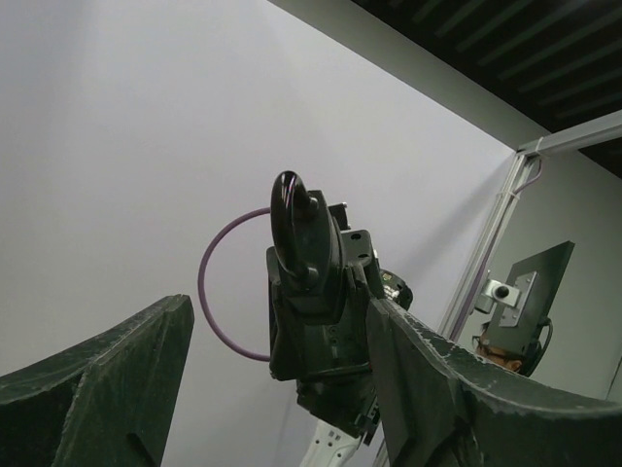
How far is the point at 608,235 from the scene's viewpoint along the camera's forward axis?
2728 millimetres

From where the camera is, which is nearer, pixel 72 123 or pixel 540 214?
pixel 72 123

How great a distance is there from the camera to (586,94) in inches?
90.69

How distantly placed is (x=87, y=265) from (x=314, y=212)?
675 mm

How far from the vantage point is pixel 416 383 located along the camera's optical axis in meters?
0.089

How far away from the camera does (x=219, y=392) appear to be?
0.759 metres

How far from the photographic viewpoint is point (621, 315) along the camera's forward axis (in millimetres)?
2749

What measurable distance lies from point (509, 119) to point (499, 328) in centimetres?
195.4

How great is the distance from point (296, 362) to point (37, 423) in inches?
7.64

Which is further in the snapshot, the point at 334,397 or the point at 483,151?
the point at 483,151

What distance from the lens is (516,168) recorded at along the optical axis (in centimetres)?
86.8

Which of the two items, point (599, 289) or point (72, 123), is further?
point (599, 289)

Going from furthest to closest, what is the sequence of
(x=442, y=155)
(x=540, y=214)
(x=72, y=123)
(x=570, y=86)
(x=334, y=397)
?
(x=540, y=214), (x=570, y=86), (x=442, y=155), (x=72, y=123), (x=334, y=397)

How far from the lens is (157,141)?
74.9 cm

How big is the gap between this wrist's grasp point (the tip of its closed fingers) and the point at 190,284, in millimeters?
646

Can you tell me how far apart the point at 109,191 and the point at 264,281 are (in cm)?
32.3

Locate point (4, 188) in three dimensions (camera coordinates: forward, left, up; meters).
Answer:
(0.702, 0.531, 0.078)

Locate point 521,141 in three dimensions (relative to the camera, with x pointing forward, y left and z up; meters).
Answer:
(2.480, -1.237, 0.540)

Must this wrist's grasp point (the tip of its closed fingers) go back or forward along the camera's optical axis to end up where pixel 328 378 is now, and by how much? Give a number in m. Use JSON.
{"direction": "forward", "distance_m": 0.114}

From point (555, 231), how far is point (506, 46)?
1193mm

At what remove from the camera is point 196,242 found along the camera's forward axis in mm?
758

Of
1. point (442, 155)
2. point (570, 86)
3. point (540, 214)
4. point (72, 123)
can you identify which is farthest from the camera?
point (540, 214)

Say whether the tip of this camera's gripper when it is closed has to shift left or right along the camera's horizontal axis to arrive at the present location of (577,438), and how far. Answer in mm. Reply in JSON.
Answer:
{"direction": "right", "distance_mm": 40}

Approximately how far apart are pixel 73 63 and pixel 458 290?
0.840 metres

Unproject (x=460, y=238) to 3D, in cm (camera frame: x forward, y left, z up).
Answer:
(85.4, -30.2, -1.1)

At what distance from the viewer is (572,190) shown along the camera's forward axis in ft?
8.778

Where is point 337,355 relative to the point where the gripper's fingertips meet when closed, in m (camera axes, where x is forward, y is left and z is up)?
(0.105, -0.028, -0.048)
